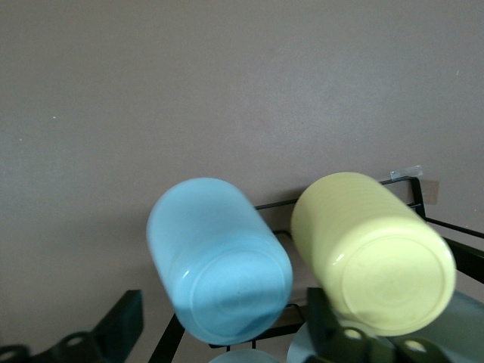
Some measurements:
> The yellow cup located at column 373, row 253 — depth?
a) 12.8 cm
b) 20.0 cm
a
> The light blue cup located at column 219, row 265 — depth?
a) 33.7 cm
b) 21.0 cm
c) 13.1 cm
c
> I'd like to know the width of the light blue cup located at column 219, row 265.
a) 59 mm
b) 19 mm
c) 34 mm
a
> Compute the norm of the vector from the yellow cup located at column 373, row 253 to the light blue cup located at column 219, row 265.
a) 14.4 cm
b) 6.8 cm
b
